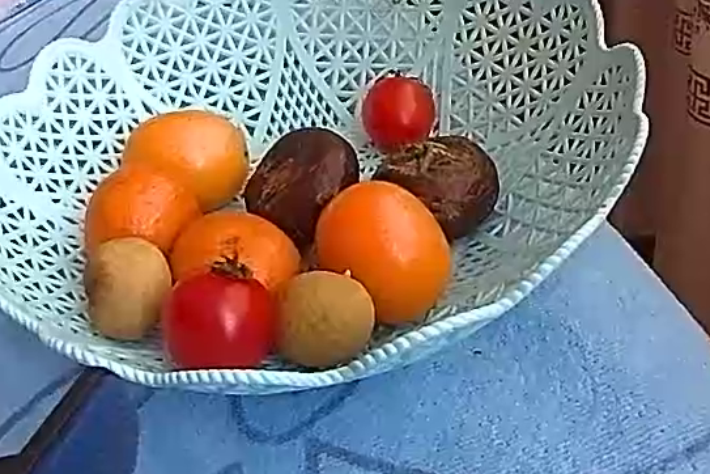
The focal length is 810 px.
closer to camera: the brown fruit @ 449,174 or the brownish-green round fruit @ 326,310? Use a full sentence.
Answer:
Looking at the brown fruit @ 449,174 and the brownish-green round fruit @ 326,310, the camera sits closer to the brownish-green round fruit.
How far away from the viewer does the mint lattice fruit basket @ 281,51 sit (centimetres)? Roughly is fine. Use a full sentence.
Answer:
The mint lattice fruit basket @ 281,51 appears at a camera distance of 32 cm.
